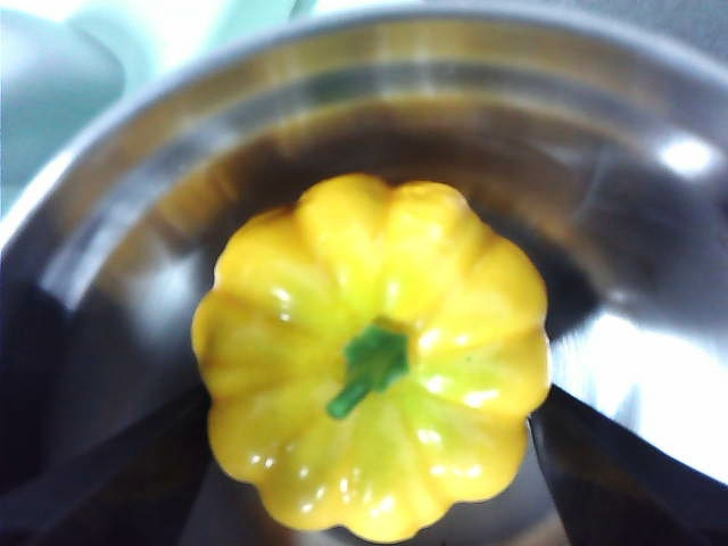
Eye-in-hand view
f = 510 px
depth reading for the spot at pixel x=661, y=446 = 15.0 cm
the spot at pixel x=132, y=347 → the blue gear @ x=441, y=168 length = no blue gear in this image
